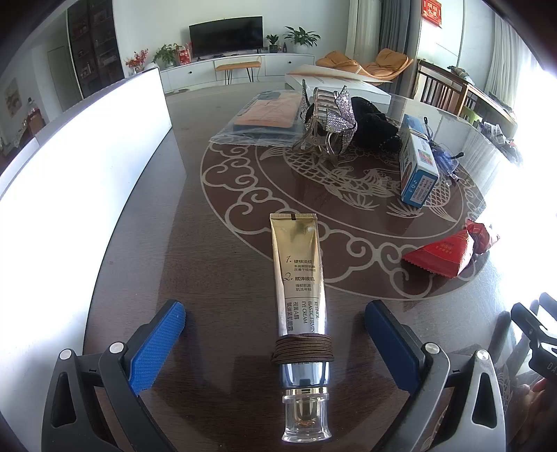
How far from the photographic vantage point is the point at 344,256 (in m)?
0.13

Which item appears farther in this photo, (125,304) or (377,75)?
(377,75)

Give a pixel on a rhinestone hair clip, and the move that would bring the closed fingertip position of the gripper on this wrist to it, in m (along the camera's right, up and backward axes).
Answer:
(329, 118), offset (0.046, 0.135, -0.019)

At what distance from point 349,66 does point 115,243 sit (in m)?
2.25

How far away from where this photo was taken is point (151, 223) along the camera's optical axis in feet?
0.50

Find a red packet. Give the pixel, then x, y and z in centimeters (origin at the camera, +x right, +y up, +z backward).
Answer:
(449, 251), at (11.9, -0.8, -10.9)

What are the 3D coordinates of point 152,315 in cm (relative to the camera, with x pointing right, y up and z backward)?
(-7.4, -4.6, -11.0)

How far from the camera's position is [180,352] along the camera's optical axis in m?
0.10

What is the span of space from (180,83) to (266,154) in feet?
10.60

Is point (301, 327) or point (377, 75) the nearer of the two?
point (301, 327)

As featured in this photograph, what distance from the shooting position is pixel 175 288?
12.2 cm

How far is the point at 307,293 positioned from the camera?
0.09 meters

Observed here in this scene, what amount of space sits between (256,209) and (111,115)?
0.485 feet

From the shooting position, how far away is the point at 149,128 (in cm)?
18.5

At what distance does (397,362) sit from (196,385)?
0.10 m

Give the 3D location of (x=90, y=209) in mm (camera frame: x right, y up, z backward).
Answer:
(-132, 23, -112)

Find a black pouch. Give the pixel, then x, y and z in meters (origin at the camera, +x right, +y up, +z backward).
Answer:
(370, 120), at (0.107, 0.132, -0.190)

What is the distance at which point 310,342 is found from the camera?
81mm

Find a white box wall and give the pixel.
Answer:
[87,167]

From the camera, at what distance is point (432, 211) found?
0.16m

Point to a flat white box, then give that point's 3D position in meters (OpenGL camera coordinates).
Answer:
(337, 81), at (0.136, 0.336, -0.345)
